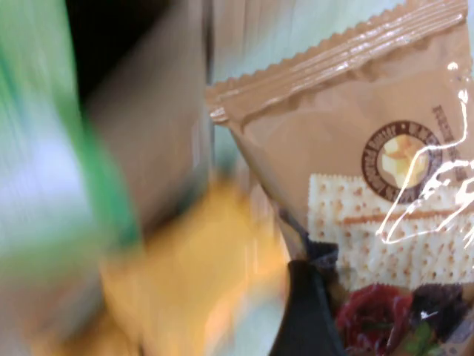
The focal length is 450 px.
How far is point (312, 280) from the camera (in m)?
0.100
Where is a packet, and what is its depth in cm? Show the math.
Location: (351, 129)
Edge pixels: (330, 38), (456, 328)
Size in pixels = √((456 - 330)² + (328 - 38)²) = 316 px
Real size ≈ 7.7 cm
Distance from the camera = focal length · real size / size in pixels = 450 · 7.7 / 316 = 11.0 cm
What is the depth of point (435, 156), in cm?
10.6
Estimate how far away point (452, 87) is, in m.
0.105
